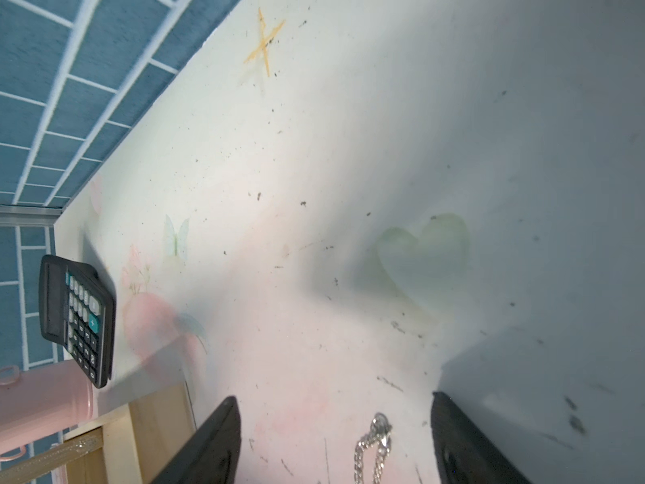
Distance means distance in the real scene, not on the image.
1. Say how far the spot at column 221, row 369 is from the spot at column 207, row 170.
5.0 inches
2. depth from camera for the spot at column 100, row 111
11.6 inches
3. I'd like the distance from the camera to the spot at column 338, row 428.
4.8 inches
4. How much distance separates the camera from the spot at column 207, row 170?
7.5 inches
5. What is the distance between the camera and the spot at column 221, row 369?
7.2 inches
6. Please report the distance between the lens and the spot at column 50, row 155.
14.6 inches
